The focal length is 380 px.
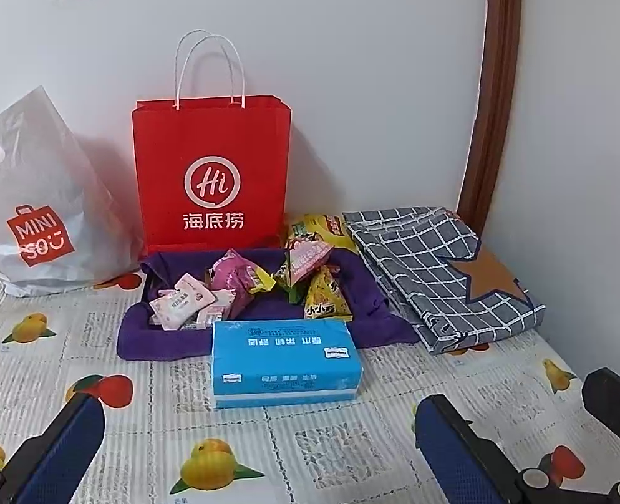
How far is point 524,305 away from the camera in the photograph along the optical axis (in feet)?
1.827

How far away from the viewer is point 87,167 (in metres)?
0.488

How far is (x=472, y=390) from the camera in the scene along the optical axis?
43.4 cm

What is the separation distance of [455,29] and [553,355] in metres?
0.629

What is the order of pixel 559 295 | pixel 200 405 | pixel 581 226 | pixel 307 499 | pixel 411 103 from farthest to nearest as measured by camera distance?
pixel 411 103, pixel 559 295, pixel 581 226, pixel 200 405, pixel 307 499

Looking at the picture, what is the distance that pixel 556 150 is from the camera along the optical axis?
604 mm

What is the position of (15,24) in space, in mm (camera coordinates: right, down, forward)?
(-459, -398, 407)

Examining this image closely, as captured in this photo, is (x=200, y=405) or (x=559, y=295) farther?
(x=559, y=295)

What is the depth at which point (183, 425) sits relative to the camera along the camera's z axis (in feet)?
1.142

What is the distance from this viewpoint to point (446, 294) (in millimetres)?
581

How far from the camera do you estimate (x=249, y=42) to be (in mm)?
568

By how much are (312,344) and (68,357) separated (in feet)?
1.011

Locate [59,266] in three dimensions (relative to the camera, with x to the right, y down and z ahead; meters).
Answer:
(-0.377, 0.014, 0.492)

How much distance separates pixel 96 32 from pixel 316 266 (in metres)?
0.514

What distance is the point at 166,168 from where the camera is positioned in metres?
0.527

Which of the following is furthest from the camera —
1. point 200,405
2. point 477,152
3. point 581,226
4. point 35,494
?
point 477,152

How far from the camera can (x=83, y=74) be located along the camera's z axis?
0.498m

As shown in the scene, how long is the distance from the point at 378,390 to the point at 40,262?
512mm

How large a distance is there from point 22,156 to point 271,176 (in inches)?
14.18

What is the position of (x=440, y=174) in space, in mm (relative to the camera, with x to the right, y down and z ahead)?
(292, -175, 809)

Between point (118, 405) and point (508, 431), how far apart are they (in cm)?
44.6

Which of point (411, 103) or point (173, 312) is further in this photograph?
point (411, 103)

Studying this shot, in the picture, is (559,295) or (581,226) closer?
(581,226)
